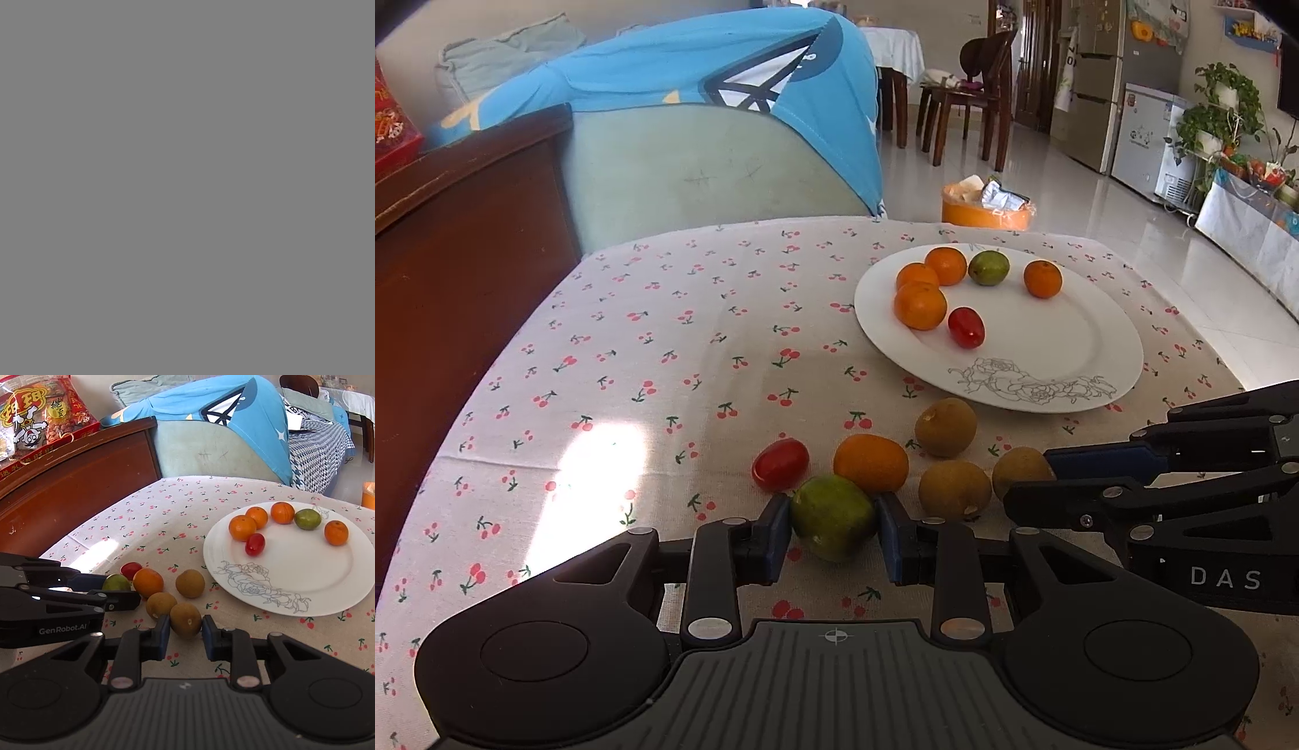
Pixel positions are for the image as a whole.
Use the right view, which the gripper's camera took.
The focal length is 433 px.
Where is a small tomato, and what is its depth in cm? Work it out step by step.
Position in the image: (781, 465)
Edges: (759, 488), (803, 444)
Size in the image = sqrt((803 - 759)**2 + (488 - 444)**2) = 62 px
True size ~ 2.7 cm
Depth = focal length * true size / size in the image = 433 * 2.7 / 62 = 18.9 cm
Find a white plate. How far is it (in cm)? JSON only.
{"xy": [1085, 347], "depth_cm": 25.8}
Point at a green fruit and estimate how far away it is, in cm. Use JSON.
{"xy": [832, 517], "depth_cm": 13.6}
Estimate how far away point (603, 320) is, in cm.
28.9
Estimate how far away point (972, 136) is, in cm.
265.7
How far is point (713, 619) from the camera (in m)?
0.062
